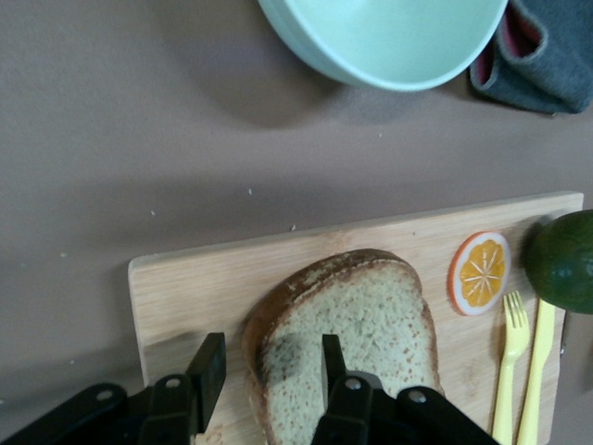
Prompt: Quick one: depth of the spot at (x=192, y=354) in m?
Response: 0.166

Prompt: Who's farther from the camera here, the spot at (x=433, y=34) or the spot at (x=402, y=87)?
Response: spot at (x=433, y=34)

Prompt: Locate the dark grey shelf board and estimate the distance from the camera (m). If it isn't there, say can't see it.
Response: can't see it

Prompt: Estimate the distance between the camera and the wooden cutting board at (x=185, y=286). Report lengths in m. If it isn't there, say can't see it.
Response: 0.160

